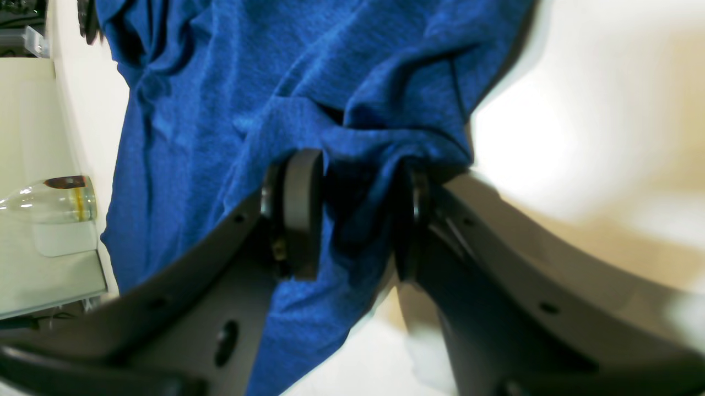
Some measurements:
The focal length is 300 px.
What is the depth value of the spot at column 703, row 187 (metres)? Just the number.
0.065
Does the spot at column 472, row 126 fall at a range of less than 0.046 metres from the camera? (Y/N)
N
